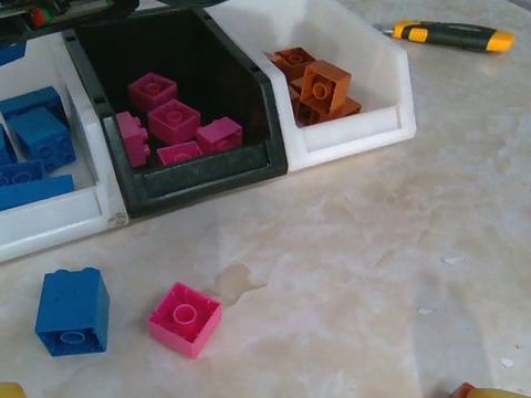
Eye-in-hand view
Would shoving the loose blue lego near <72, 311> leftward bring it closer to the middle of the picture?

No.

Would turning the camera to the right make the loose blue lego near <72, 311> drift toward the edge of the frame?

Yes.

